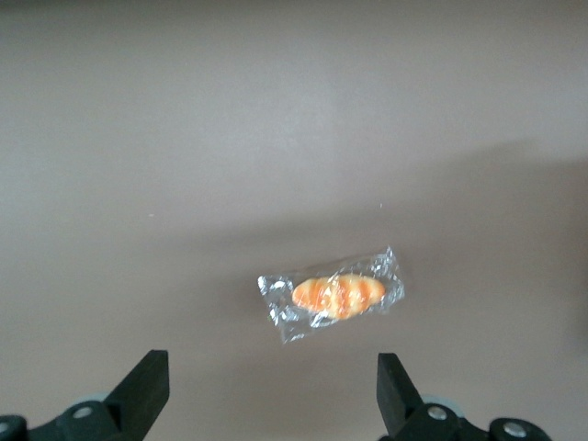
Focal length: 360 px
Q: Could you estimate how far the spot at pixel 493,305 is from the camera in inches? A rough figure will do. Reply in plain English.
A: The range from the camera to the spot at pixel 493,305 is 21 in.
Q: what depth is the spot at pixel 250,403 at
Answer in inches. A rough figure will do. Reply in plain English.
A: Seen from the camera, the spot at pixel 250,403 lies at a depth of 22 in.
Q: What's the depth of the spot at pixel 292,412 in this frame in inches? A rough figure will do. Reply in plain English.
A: The camera sees the spot at pixel 292,412 at a depth of 22 in.
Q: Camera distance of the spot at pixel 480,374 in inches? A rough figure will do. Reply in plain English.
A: The spot at pixel 480,374 is at a depth of 22 in.
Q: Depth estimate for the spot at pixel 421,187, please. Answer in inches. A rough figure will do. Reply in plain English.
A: Along the camera's viewing axis, the spot at pixel 421,187 is 20 in out.
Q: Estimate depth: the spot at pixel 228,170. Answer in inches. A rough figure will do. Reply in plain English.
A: The camera's distance to the spot at pixel 228,170 comes out to 20 in.
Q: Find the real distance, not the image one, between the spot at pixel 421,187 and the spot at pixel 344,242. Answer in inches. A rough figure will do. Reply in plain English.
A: The spot at pixel 344,242 lies at a distance from the spot at pixel 421,187 of about 5 in.
